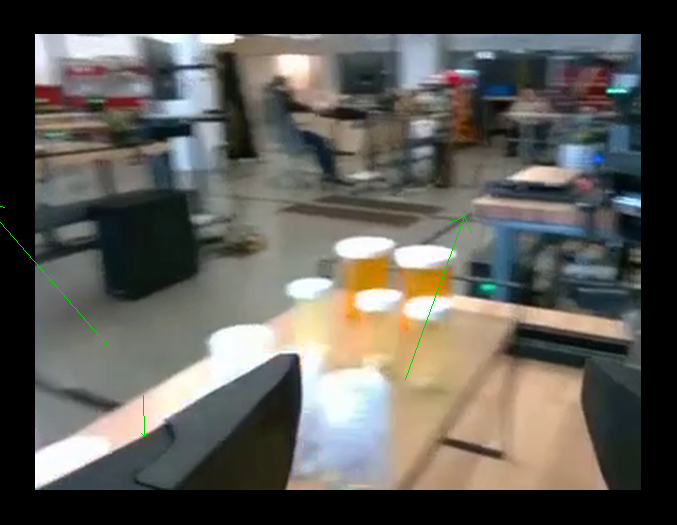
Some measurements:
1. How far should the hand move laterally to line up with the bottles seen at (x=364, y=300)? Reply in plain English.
Roughly 3.7 centimeters left.
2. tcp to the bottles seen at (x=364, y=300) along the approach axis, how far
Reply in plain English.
25.6 centimeters.
